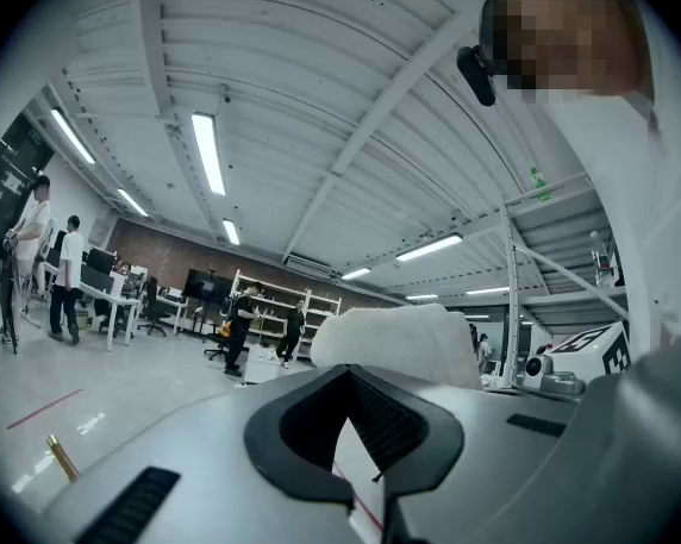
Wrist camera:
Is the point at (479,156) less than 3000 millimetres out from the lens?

yes

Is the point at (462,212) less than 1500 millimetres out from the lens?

no

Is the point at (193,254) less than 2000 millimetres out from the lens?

no

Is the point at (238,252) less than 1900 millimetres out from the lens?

no

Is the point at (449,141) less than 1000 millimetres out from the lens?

no

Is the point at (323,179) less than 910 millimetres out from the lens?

no

